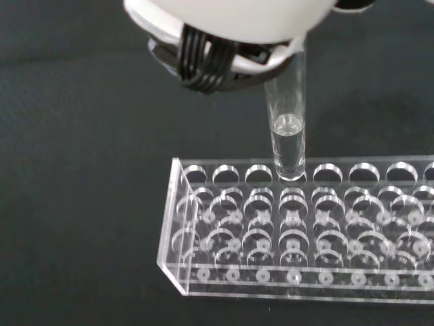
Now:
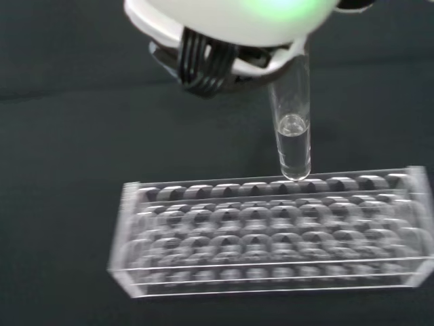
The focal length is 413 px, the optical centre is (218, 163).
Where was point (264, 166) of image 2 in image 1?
[332, 148]
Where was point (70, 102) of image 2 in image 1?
[109, 69]
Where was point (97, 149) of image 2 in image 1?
[138, 123]
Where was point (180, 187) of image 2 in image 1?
[233, 168]
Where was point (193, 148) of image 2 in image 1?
[247, 124]
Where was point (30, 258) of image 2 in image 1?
[63, 242]
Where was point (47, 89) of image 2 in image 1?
[85, 55]
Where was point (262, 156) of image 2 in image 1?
[330, 135]
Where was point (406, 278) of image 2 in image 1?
out of view
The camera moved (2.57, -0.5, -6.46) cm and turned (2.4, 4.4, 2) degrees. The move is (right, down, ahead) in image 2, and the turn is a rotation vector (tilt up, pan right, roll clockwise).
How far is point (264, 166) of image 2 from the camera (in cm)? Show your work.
In image 1: (332, 148)
Lens distortion: small
Without the rotation = (332, 148) rotated by (-2.4, -4.4, -2) degrees = (298, 162)
Shift in x = 298 - 264 = 34 px
Pixels from centre = 298 - 218 = 80 px
Depth = (focal length * move right - pixels from centre * move ahead) / shift = (413 * 2.57 - 80 * (-6.46)) / 34 = (1061.41 - (-516.8)) / 34 = 1578.21 / 34 = 46.4 cm
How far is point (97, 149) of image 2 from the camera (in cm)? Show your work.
In image 1: (138, 123)
Lens distortion: small
Without the rotation = (138, 123) rotated by (-2.4, -4.4, -2) degrees = (104, 143)
Shift in x = 104 - 97 = 7 px, too small to triangulate
Depth by eye ≈ 49.3 cm
